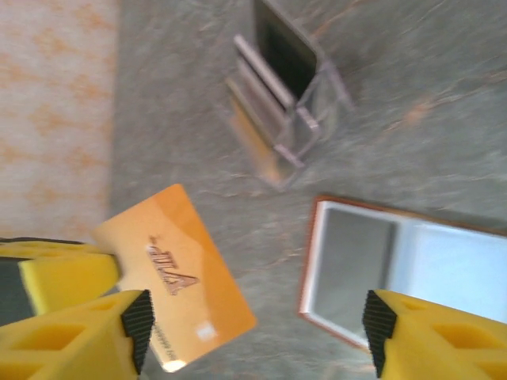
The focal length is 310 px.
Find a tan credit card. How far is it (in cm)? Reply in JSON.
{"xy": [161, 241], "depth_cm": 15.8}
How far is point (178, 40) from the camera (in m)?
0.420
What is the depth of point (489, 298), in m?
0.166
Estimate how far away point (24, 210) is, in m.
0.555
